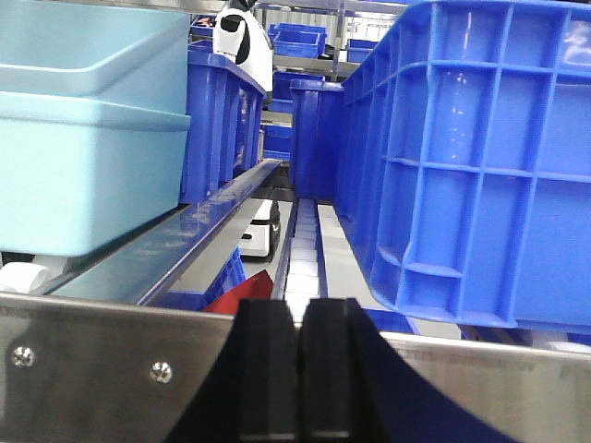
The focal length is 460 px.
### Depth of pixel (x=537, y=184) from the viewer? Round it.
24 centimetres

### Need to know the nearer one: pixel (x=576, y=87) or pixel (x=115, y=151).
pixel (x=576, y=87)

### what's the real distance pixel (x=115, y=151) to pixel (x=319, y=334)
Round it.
28 centimetres

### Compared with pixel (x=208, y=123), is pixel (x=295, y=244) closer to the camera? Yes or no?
yes

